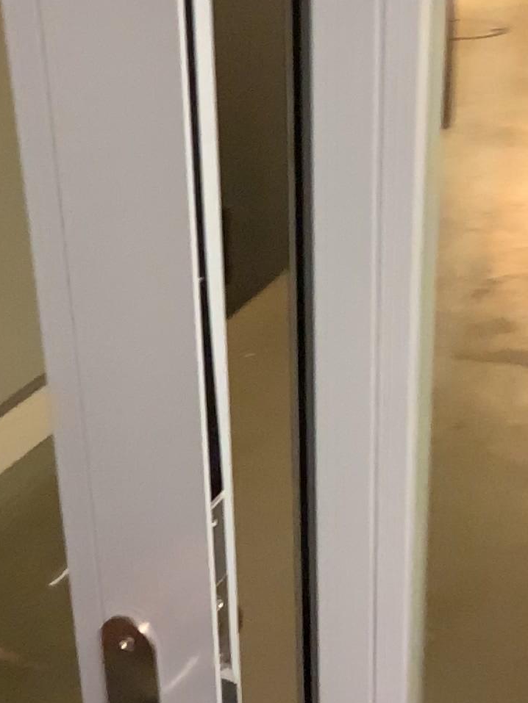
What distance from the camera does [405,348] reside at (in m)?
0.66

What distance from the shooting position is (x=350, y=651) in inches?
29.5

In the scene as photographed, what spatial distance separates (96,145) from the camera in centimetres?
51

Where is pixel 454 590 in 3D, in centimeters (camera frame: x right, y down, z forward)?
(44, 55, 273)

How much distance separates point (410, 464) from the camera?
691 millimetres

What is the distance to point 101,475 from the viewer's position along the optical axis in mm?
601

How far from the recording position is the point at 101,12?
18.9 inches

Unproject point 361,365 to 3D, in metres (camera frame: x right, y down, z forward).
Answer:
(0.05, 0.01, 0.66)

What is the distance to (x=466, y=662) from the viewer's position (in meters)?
2.63

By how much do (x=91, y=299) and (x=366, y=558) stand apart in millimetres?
258

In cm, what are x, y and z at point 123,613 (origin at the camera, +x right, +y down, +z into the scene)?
(-7, 14, 62)

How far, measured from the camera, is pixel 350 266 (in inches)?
25.4

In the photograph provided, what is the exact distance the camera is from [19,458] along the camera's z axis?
10.1 ft
